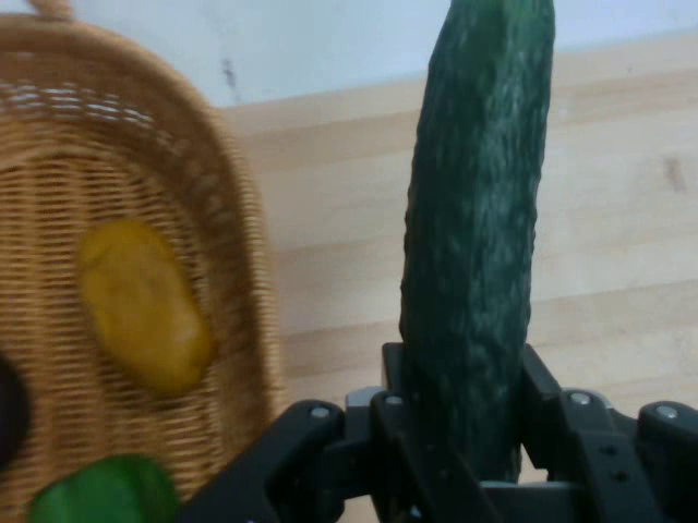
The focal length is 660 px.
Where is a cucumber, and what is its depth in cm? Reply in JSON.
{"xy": [474, 241], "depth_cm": 14.5}
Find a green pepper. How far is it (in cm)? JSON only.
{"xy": [104, 494], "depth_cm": 28.7}
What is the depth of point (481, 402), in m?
0.147
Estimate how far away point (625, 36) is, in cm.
38.7
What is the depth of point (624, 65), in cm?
38.3
